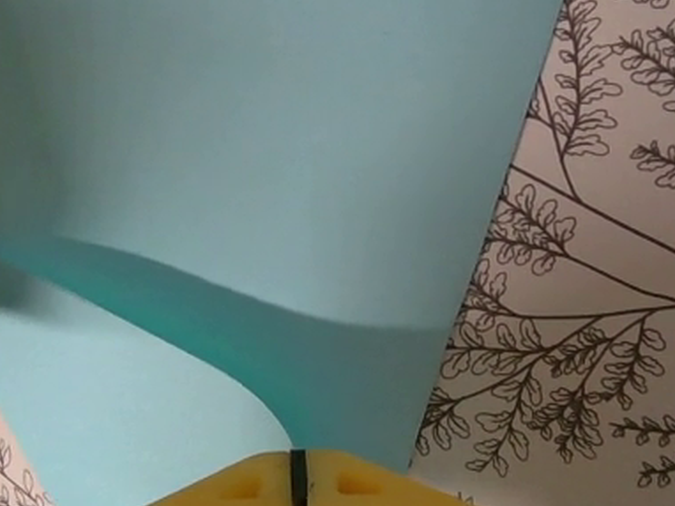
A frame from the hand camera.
> Say whether the point at (493,360) is located less than 240 mm from the camera that shot this.
1) Yes
2) No
1
> What's the camera depth reading for the point at (166,505)?
1) 75 mm
2) 106 mm
3) 53 mm
4) 151 mm
1
> Straight-line distance, the point at (166,505) to the point at (493,360)?
1) 29 mm
2) 85 mm
3) 59 mm
4) 41 mm
3
> What distance separates the point at (244,105) from the camera?
1) 295 mm
2) 126 mm
3) 82 mm
4) 193 mm
2
